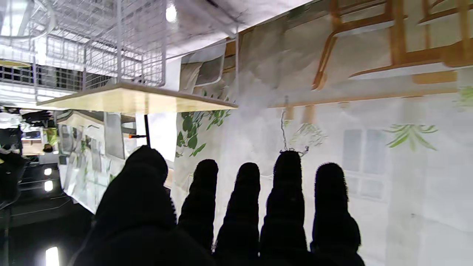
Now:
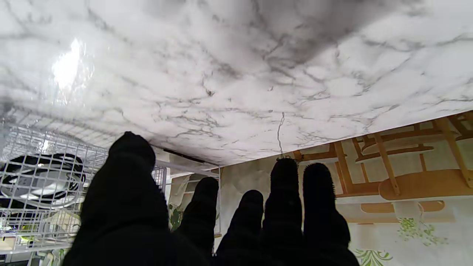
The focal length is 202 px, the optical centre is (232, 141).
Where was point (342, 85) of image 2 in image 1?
out of view
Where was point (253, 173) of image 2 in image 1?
[275, 54]
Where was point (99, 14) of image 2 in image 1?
out of view
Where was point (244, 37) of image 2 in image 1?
out of view
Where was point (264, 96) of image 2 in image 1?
out of view
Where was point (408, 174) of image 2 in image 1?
out of view
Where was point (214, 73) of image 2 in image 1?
out of view
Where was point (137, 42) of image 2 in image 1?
out of view
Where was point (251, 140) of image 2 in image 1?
out of view
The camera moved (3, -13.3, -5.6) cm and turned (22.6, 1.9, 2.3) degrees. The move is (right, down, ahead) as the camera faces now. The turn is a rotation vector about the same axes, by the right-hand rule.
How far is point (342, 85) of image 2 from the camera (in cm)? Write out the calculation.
In image 1: out of view, so can't triangulate
Estimated depth ~ 21.0 cm
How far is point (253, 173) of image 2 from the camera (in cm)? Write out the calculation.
In image 1: (275, 54)
Lens distortion: small
Corrected for the turn = (275, 54) rotated by (-22.6, -1.9, -2.3) degrees = (263, 137)
Shift in y = 137 - 173 = -36 px
Pixels from centre = 137 - 141 = -4 px
Depth = (focal length * move down - pixels from centre * move ahead) / shift = (202 * (-13.3) - (-4) * (-5.6)) / (-36) = (-2686.6 - 22.4) / (-36) = -2709 / (-36) = 75.2 cm
